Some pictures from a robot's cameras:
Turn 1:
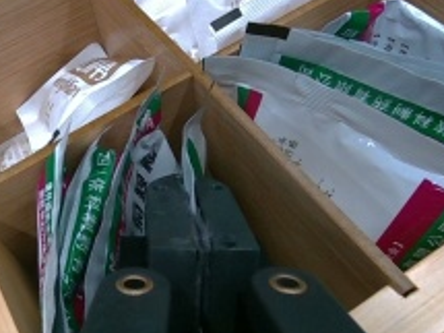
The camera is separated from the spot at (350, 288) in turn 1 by 10 centimetres.
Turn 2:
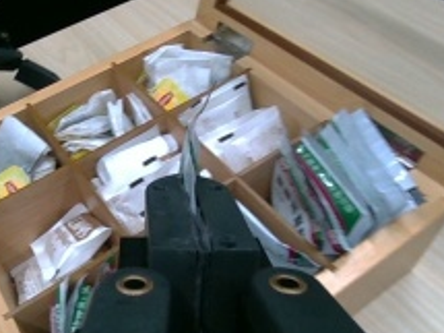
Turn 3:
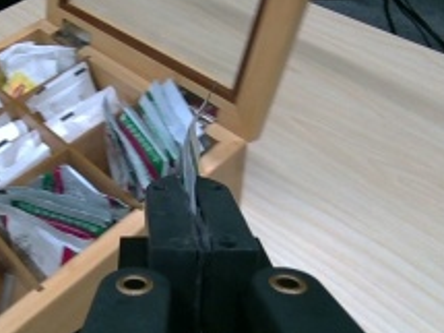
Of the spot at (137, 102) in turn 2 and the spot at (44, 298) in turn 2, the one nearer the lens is the spot at (44, 298) in turn 2.
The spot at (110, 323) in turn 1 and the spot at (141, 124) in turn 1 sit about 6 centimetres from each other.
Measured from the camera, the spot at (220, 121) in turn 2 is 31 centimetres away.
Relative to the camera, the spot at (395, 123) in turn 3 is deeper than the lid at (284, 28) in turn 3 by 16 centimetres.
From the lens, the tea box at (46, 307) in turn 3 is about 21 centimetres away.
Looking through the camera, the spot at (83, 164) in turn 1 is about 11 centimetres away.
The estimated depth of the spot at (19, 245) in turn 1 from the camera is 12 centimetres.
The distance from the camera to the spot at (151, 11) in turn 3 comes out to 53 centimetres.
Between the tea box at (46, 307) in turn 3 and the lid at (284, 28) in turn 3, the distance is 19 centimetres.
